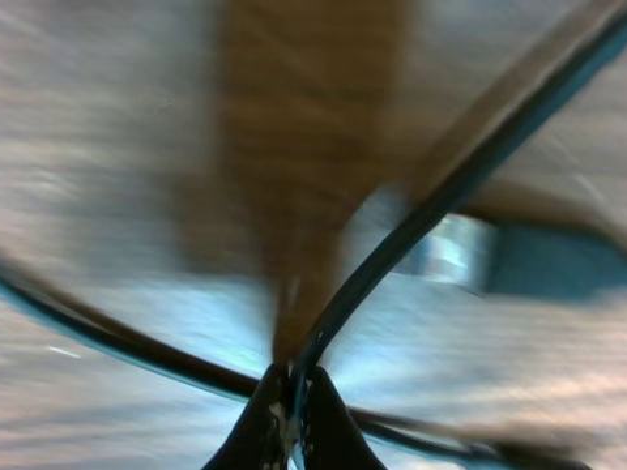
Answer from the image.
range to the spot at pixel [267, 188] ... 8 centimeters
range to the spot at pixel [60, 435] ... 11 centimeters
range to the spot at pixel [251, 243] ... 8 centimeters
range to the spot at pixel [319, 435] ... 6 centimeters
